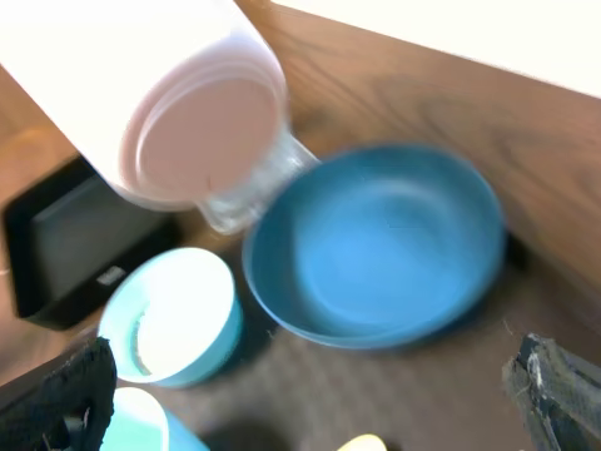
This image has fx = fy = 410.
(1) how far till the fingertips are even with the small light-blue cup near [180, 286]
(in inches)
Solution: 10.0 in
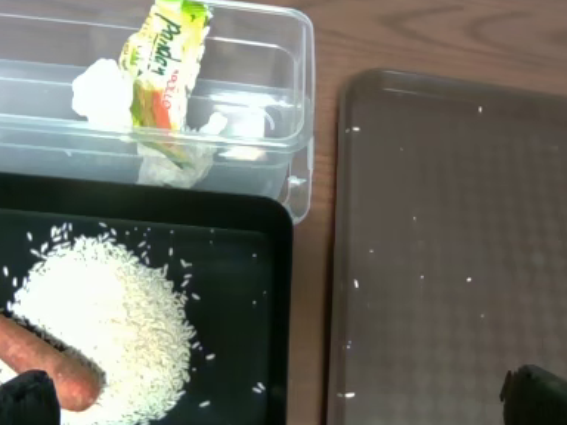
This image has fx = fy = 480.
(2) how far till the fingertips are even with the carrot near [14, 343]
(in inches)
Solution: 6.7 in
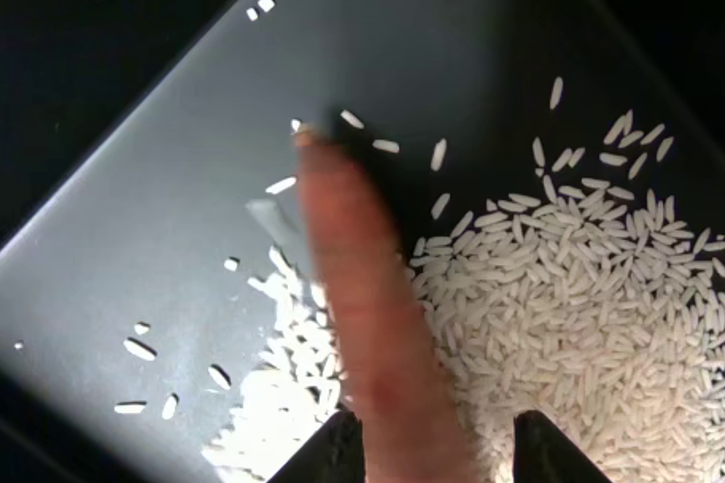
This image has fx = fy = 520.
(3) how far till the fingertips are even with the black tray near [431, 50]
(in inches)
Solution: 2.1 in
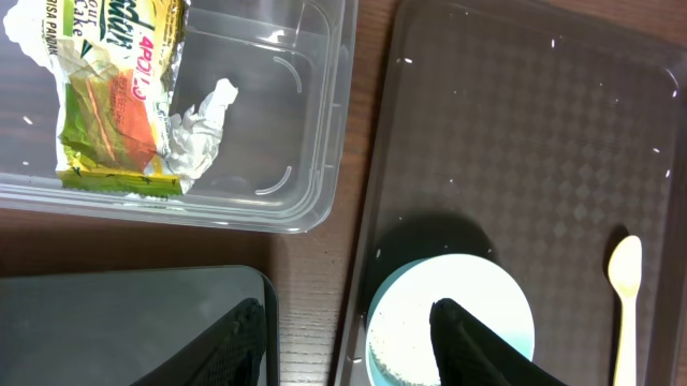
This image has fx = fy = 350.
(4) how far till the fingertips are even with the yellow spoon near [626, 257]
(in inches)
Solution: 6.9 in
